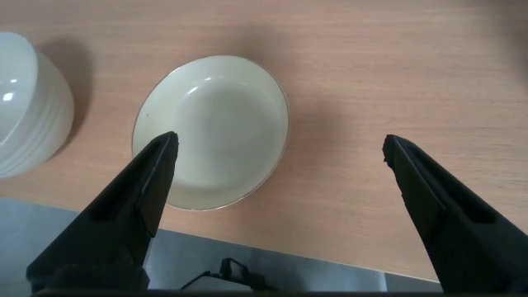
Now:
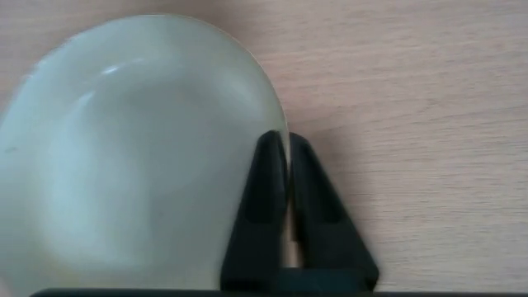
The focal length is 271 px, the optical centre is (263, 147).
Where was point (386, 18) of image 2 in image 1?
[375, 70]
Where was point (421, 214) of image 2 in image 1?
[375, 179]
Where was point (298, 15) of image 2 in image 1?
[324, 62]
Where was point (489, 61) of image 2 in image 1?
[431, 101]
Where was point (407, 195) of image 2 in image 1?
[369, 168]
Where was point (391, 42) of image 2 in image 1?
[375, 83]
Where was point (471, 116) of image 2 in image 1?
[414, 130]
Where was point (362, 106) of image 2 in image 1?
[352, 116]
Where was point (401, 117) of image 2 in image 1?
[373, 125]
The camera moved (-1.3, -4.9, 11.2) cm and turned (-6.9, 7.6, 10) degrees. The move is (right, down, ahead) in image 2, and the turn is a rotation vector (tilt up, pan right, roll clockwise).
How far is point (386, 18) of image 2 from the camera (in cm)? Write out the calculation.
In image 1: (375, 70)
Lens distortion: small
With the camera's turn undone = (375, 70) rotated by (6.9, -7.6, -10) degrees = (321, 22)
Parallax in x = 321 - 386 = -65 px
Pixels from centre = 321 - 263 = 58 px
Depth = (focal length · move right - pixels from centre · move ahead) / parallax = (271 · (-1.3) - 58 · 11.2) / (-65) = (-352.3 - 649.6) / (-65) = -1001.9 / (-65) = 15.4 cm
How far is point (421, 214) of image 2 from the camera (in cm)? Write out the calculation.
In image 1: (375, 179)
Lens distortion: small
With the camera's turn undone = (375, 179) rotated by (6.9, -7.6, -10) degrees = (336, 130)
Parallax in x = 336 - 421 = -85 px
Pixels from centre = 336 - 263 = 73 px
Depth = (focal length · move right - pixels from centre · move ahead) / parallax = (271 · (-1.3) - 73 · 11.2) / (-85) = (-352.3 - 817.6) / (-85) = -1169.9 / (-85) = 13.8 cm
